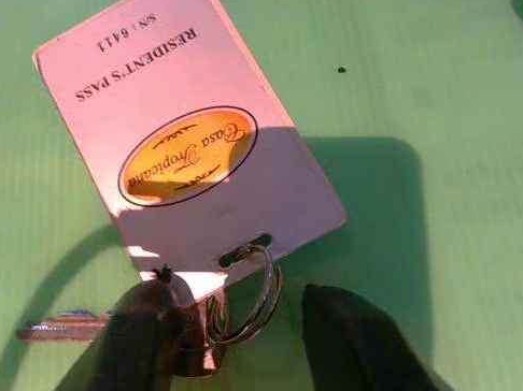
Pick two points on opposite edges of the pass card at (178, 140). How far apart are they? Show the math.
Real size ≈ 5.1 cm
Opposite edges: (96, 185), (271, 91)
Size in pixels = √((271 − 96)² + (185 − 91)²) = 199 px
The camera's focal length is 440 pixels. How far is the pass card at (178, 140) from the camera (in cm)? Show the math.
Depth = focal length × real size ÷ size in pixels = 440 × 5.1 ÷ 199 = 11.3 cm
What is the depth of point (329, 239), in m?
0.11
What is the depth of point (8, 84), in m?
0.13
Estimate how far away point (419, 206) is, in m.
0.11
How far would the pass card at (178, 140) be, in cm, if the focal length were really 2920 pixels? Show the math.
Depth = focal length × real size ÷ size in pixels = 2920 × 5.1 ÷ 199 = 74.8 cm
